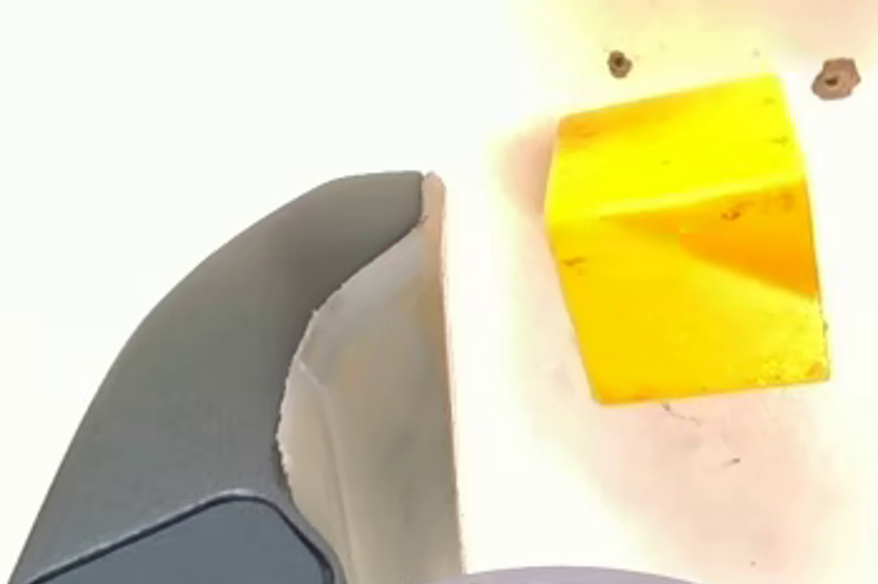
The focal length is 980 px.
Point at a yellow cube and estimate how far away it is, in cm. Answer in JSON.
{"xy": [676, 199], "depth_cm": 15.2}
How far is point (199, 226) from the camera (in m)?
0.218
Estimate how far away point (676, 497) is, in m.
0.238
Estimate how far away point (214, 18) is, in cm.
19.1
